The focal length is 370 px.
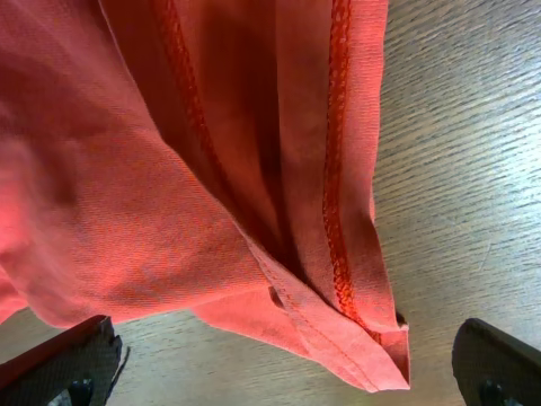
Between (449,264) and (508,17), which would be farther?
(449,264)

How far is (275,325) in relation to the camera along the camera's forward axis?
0.16m

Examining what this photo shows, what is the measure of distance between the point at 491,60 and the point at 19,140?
0.14 metres

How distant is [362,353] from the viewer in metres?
0.13

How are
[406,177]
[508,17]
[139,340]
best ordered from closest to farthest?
[508,17]
[406,177]
[139,340]

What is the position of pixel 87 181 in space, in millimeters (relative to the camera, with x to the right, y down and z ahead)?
(-59, -7, 121)

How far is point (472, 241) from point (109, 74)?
133mm

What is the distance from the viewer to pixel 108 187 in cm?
12.1

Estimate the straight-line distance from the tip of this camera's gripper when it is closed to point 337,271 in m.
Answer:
0.03

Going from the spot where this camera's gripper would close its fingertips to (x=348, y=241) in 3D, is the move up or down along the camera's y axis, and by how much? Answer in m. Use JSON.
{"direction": "up", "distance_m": 0.022}

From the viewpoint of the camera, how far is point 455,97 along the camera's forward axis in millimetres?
104

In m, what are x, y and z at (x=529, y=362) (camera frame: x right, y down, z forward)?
(0.049, 0.030, 0.066)

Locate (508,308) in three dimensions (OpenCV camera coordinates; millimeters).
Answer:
(100, 44, 148)

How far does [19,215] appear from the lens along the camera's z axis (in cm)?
13.8

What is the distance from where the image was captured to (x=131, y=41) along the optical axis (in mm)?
95

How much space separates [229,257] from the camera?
12.8cm

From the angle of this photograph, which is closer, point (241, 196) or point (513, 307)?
point (241, 196)

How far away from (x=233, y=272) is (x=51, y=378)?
2.59 inches

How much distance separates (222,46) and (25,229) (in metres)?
0.10

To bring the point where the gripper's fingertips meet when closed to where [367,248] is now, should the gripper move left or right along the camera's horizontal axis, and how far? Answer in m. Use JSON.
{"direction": "right", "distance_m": 0.027}

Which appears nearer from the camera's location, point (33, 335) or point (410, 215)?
point (410, 215)

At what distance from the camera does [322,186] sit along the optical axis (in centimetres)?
10.6

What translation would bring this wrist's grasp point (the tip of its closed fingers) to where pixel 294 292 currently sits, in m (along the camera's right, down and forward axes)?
(0.004, -0.006, 0.023)

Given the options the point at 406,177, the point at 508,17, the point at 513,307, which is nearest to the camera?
the point at 508,17

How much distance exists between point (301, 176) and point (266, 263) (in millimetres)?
29

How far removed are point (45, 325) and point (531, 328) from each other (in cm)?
23.5

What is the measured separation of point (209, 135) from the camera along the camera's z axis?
11.1cm
